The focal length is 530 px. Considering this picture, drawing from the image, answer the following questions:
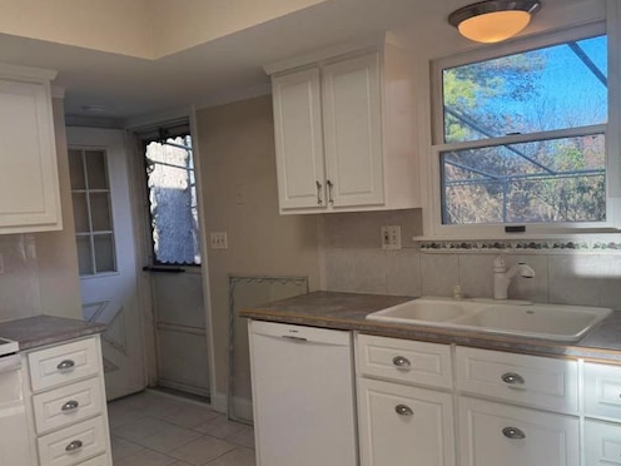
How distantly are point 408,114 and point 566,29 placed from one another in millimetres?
755

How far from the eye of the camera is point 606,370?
1.66m

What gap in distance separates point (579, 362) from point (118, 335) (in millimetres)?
3451

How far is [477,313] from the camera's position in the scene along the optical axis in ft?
7.83

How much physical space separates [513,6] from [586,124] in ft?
1.98

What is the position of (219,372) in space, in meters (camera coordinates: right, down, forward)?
(-0.66, 1.01, 3.80)

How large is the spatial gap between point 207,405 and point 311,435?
5.56 ft

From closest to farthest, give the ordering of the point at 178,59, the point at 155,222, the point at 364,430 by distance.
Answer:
the point at 364,430 → the point at 178,59 → the point at 155,222

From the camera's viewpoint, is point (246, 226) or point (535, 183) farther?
point (246, 226)

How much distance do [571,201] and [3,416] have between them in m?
2.60

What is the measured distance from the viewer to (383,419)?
7.29ft

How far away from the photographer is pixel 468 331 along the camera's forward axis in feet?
6.52

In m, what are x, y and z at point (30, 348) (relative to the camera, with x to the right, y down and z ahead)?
(-1.25, 0.52, 2.35)

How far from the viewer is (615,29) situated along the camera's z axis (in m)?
1.88

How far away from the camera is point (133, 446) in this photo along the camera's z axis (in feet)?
10.9

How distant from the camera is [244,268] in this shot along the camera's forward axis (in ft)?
11.8

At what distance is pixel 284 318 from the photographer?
8.23 feet

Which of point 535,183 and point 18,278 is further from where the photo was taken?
point 18,278

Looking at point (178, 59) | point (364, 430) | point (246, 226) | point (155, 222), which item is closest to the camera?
point (364, 430)

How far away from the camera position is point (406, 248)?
2.78m

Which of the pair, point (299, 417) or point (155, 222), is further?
point (155, 222)

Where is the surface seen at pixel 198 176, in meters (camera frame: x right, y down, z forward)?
(-0.80, -0.40, 3.81)

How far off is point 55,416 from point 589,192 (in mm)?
2600
